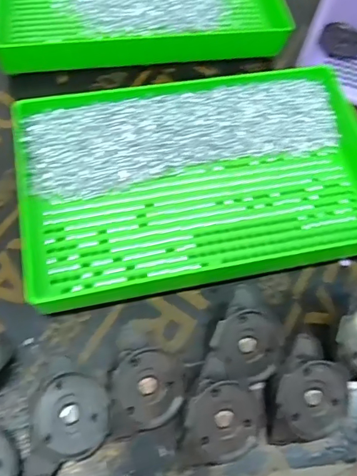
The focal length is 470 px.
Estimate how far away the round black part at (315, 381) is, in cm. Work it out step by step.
Opposite edges: (306, 333), (306, 442)
True size ~ 6.3 cm
Apparent size = 442 - 333 = 109 px
Depth = focal length * true size / apparent size = 470 * 6.3 / 109 = 27.2 cm
